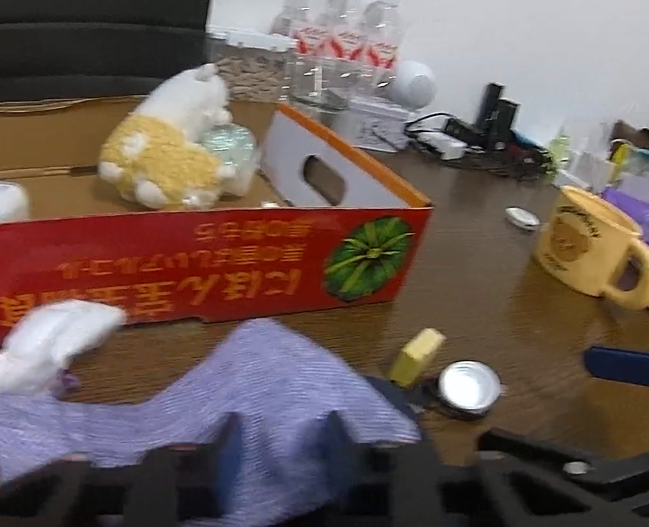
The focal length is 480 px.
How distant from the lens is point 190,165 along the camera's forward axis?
1.001 feet

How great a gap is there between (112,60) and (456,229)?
41.2 cm

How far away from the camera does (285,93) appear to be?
0.59m

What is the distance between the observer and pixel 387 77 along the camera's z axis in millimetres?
701

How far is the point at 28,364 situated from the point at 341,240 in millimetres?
167

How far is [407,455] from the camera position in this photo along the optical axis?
9.6cm

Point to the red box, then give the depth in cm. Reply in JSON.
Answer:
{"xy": [133, 277], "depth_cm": 20.8}

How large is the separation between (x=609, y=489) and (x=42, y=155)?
0.43 m

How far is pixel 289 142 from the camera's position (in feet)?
1.38

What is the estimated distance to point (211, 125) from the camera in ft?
1.18

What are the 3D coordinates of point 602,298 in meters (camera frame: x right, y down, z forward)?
(0.283, 0.030, 0.432)

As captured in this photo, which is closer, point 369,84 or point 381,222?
point 381,222

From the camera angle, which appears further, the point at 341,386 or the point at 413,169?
the point at 413,169

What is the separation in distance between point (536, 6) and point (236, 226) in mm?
889

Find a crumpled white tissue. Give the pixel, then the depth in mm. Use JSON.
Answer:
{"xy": [55, 348], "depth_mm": 156}

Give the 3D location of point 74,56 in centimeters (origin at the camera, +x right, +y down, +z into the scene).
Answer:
(-26.6, -23.5, 44.4)

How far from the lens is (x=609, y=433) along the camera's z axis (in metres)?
0.26

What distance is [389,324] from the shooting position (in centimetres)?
29.7

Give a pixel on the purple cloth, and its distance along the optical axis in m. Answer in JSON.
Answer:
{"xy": [238, 391], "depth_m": 0.166}

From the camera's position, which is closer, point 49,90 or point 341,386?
point 341,386

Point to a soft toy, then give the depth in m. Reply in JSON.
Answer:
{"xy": [166, 153], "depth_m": 0.307}
